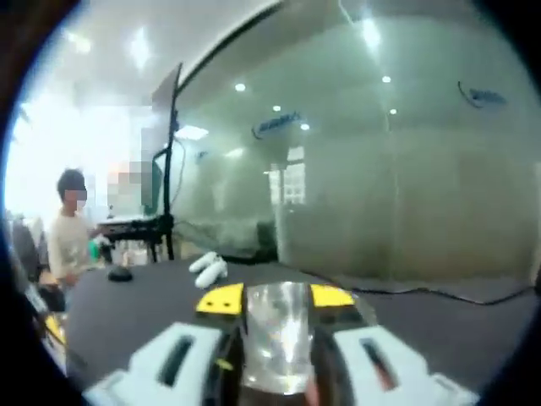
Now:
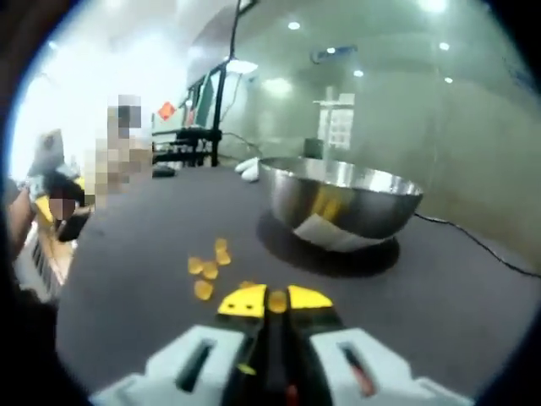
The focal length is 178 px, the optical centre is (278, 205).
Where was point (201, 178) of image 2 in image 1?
[157, 285]
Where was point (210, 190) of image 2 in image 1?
[167, 307]
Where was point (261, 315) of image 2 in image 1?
on the gripper
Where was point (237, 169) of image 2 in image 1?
[191, 269]
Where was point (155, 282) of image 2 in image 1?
out of view
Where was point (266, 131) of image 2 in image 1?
[218, 213]
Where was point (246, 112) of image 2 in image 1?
[197, 191]
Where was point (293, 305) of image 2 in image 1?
on the gripper
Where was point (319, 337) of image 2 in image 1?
on the gripper
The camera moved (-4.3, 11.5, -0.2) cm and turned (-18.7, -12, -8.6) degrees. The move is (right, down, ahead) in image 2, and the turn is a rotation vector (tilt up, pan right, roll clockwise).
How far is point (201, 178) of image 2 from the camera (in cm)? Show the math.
In image 1: (157, 285)
Lens distortion: too large to triangulate
Depth ≈ 48.9 cm
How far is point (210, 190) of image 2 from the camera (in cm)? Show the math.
In image 1: (167, 307)
Lens distortion: too large to triangulate
Depth ≈ 38.6 cm
